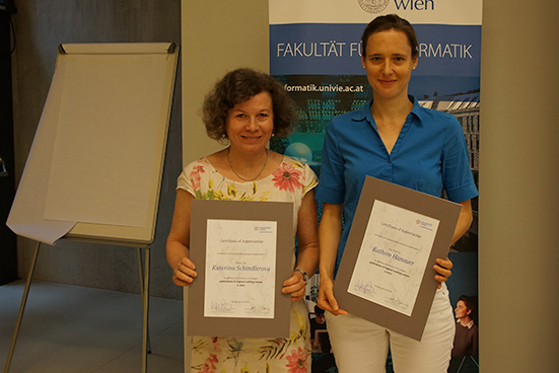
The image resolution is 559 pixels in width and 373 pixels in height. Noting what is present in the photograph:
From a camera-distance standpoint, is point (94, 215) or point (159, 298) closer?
point (94, 215)

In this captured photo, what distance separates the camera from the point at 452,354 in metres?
2.48

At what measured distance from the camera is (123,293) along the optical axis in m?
5.19

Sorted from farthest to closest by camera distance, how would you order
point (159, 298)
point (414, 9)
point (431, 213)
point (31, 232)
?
point (159, 298) > point (31, 232) > point (414, 9) > point (431, 213)

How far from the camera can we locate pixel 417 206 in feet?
5.24

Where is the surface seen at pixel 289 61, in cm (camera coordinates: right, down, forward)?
(5, -58, 246)

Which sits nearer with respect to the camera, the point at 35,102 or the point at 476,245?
the point at 476,245

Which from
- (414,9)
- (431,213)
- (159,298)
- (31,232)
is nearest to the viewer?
(431,213)

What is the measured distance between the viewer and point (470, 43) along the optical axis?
2.38 meters

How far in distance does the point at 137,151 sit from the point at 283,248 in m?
1.73

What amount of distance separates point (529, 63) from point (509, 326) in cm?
132

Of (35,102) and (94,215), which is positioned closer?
(94,215)

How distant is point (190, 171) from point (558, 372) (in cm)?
215

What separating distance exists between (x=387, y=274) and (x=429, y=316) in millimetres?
219

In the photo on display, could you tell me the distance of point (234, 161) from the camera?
1799 mm

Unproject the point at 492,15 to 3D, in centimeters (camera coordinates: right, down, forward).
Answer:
(104, -84, 257)

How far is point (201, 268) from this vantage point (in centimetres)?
164

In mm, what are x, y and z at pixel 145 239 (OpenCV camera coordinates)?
(-734, 292, 2930)

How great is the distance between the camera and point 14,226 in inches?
122

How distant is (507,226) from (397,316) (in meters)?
1.29

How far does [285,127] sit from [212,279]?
1.91 feet

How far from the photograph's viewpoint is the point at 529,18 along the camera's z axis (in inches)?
100

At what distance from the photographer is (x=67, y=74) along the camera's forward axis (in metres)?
3.30
